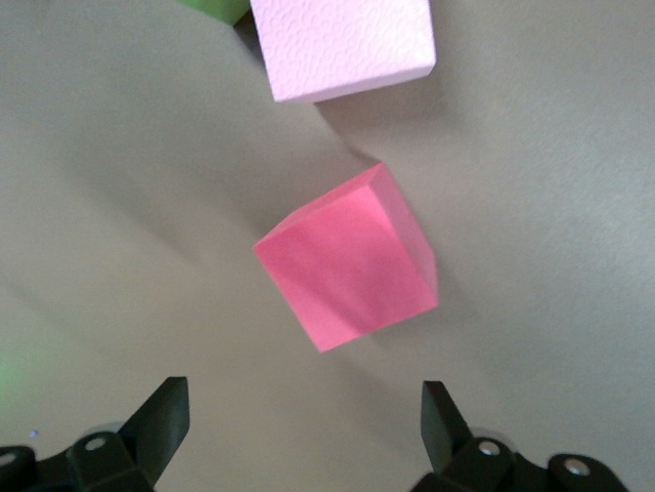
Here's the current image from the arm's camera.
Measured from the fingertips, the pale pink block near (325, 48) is 13.6 centimetres away.
